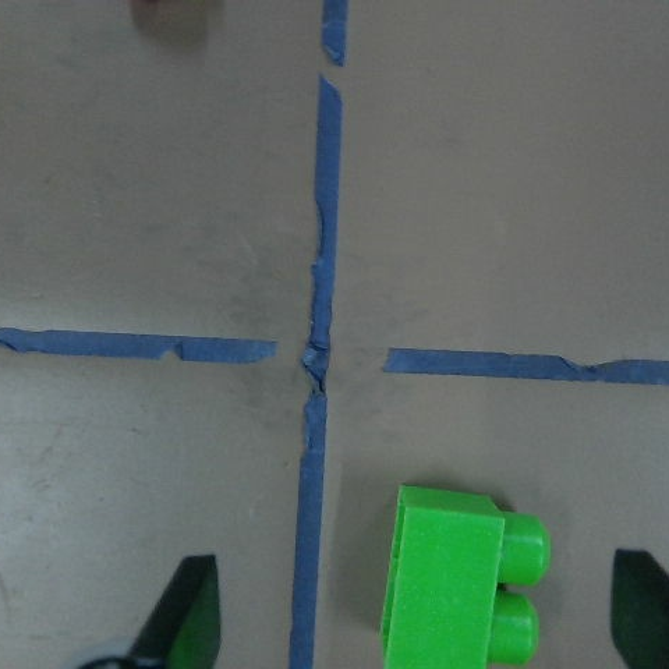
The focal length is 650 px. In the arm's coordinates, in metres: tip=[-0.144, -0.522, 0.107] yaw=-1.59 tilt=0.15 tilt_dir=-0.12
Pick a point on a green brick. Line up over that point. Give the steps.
Green brick: at (459, 547)
Where the gripper would land: (389, 484)
Offset right in the picture: about 0.023 m
Offset up in the picture: about -0.017 m
Picture right, in the arm's axes = (cos(yaw), sin(yaw)) = (cos(-1.59), sin(-1.59)) = (-0.019, -1.000)
Picture up, in the arm's axes = (-sin(yaw), cos(yaw)) = (1.000, -0.019)
Move = offset right * picture right + offset up * picture up = 0.023 * (-0.019, -1.000) + (-0.017) * (1.000, -0.019) = (-0.017, -0.023) m
New position = tip + move = (-0.144, -0.522) + (-0.017, -0.023) = (-0.161, -0.545) m
Length of the move = sqrt((-0.017)^2 + (-0.023)^2) = 0.029 m
Lined up to begin with (within 0.02 m)? 0.029 >= 0.02, so no
